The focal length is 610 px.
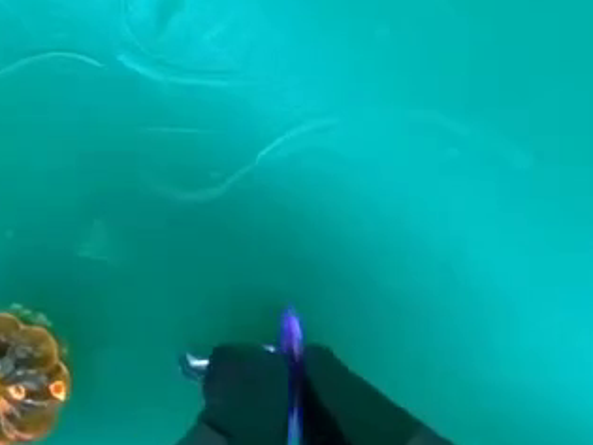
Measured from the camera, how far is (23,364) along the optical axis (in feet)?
0.279

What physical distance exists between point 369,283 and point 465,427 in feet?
0.105

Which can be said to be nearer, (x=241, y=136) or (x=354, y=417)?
(x=354, y=417)

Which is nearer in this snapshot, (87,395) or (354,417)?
(354,417)

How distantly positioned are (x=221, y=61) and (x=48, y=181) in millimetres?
33

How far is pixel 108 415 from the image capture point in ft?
0.319

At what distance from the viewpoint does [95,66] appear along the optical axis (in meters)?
0.093

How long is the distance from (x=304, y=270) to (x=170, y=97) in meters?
0.035

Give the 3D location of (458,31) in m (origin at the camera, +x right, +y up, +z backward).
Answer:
(0.026, 0.031, -0.104)

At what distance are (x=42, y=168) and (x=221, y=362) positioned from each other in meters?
0.042

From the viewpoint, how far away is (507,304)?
0.359ft

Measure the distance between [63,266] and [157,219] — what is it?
0.055ft

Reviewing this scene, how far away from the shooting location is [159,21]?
0.310 feet

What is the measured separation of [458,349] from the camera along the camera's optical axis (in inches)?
4.26

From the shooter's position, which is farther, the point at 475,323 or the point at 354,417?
the point at 475,323

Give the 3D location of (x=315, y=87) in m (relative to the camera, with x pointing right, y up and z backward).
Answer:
(0.003, 0.021, -0.100)

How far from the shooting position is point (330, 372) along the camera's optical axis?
0.296ft

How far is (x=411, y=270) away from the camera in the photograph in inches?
4.15

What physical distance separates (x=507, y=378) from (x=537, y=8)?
62 mm

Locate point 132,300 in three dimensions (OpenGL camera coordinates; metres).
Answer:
(-0.027, -0.013, -0.097)

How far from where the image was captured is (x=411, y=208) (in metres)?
0.105
